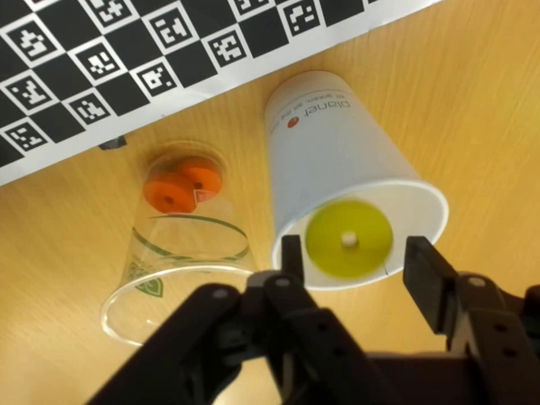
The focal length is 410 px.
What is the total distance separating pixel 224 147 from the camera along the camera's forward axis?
0.278 metres

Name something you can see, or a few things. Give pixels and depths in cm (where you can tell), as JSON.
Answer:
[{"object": "white cup", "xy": [326, 146], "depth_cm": 19.2}, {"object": "yellow circle", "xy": [326, 250], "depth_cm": 18.4}, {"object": "transparent cup", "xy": [149, 287]}]

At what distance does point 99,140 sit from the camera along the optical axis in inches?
9.14

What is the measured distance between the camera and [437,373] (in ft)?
0.293

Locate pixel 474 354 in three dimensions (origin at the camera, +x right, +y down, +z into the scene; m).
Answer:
(0.046, 0.034, 0.091)

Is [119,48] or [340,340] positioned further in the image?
[119,48]

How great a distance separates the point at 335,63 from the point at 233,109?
0.222ft

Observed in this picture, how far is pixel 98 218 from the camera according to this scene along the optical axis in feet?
1.022

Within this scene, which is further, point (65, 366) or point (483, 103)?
point (65, 366)

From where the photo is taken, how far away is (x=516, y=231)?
440mm

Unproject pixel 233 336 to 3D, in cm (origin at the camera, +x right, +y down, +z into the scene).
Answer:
(-1.0, 3.7, 11.4)

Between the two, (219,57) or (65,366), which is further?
(65,366)

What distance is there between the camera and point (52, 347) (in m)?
0.456

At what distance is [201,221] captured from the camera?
224 mm

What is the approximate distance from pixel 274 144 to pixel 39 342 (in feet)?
1.230

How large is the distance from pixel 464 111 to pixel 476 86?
0.020m

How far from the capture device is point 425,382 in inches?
3.41

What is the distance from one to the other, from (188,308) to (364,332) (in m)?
0.499
